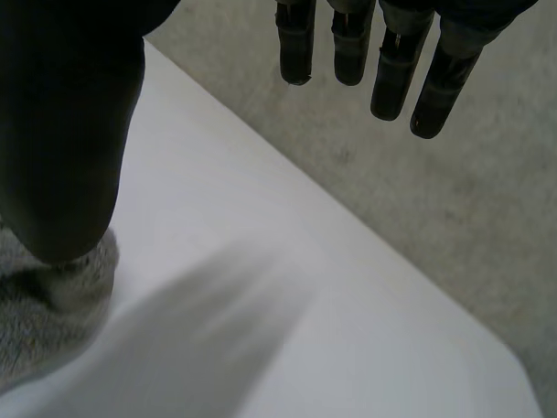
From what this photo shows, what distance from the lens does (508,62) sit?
0.52 meters

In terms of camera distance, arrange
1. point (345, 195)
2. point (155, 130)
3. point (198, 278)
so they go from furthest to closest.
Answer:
point (345, 195), point (155, 130), point (198, 278)

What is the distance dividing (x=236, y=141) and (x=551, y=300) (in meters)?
0.56

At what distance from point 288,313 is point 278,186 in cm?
22.9

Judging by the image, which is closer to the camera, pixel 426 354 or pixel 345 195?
pixel 426 354

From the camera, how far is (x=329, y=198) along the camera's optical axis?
641mm

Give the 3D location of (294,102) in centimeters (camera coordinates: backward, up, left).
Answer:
(-66.0, 19.4, -2.9)

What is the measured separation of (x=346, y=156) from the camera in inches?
25.37

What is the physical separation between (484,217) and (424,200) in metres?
0.09

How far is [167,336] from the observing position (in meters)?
0.29

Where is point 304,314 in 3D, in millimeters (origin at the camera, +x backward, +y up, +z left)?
(-401, -117, -28)

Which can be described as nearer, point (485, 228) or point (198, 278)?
point (198, 278)

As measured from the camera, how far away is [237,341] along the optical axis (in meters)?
0.33

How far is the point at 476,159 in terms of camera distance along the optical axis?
1.852 ft

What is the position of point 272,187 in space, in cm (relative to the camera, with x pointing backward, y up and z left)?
(-54.4, 3.2, 1.0)

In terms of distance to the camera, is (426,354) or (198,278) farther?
(426,354)

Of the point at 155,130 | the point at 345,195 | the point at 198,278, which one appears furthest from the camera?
the point at 345,195

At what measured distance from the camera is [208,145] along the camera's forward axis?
524 mm

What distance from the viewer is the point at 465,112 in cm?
55.7

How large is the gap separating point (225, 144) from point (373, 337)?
34.5 centimetres

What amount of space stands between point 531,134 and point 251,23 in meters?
0.50

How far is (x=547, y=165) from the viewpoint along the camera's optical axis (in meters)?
0.53

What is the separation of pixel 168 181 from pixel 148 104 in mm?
168
